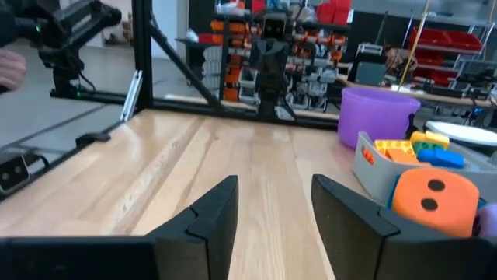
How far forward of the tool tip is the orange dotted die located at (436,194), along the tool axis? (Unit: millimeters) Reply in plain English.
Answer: Something like 160 mm.
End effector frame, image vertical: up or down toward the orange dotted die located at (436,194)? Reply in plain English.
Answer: Head down to aim at the orange dotted die located at (436,194).
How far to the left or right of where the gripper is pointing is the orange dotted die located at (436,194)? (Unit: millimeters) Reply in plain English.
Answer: Something like 210 mm right.
